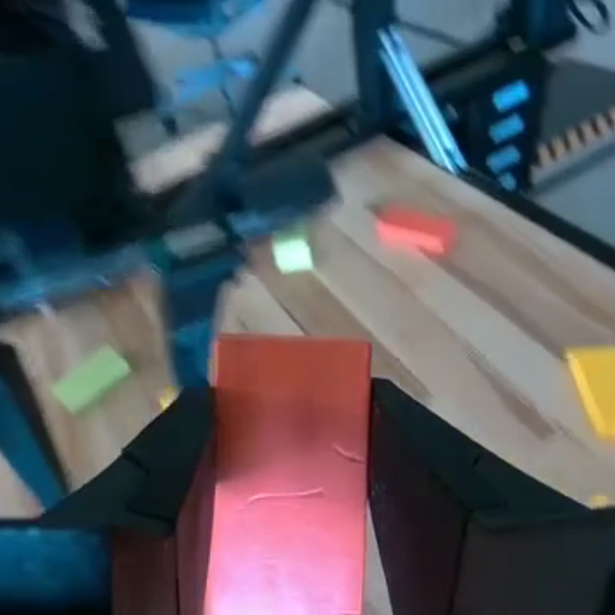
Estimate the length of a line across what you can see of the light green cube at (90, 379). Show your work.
Physical size ≈ 6.0 cm
Opposite edges: (62, 402), (120, 356)
Size in the image = √((120 - 62)² + (402 - 356)²) = 74 px
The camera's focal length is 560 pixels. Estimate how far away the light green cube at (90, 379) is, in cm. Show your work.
Depth = focal length × physical size / size in the image = 560 × 6.0 / 74 = 45.4 cm
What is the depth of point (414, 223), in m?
0.507
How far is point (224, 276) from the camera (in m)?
0.179
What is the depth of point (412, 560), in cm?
7.8
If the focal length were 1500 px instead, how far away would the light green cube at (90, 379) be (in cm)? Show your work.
Depth = focal length × physical size / size in the image = 1500 × 6.0 / 74 = 121.6 cm
